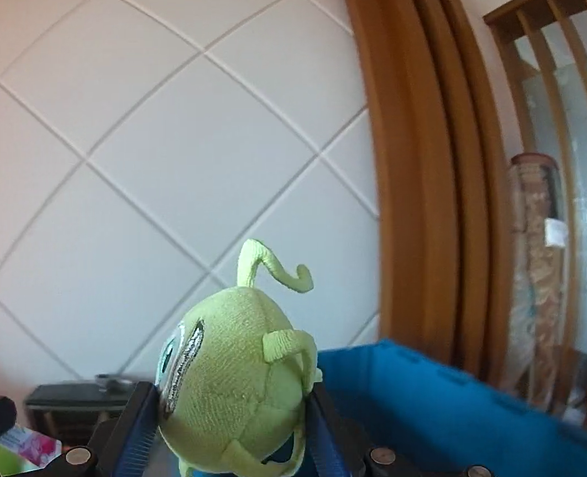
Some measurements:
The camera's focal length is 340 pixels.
Prompt: Given the point at (457, 261) and the point at (399, 440), return the one closer to the camera.
Response: The point at (399, 440)

Prompt: What depth would a depth sensor at the camera report for the point at (294, 342)? (in inches)
Response: 4.0 inches

Prompt: How far back from the lens is the point at (315, 99)? (in inches)
Response: 34.5 inches

Prompt: What is the distance between the camera and the point at (314, 199)? (in inches)
Response: 33.9 inches

Prompt: what depth is the point at (195, 191) at
(in inches)
Response: 30.2 inches

Prompt: Depth estimate for the point at (328, 246), please. (in inches)
Response: 34.2 inches

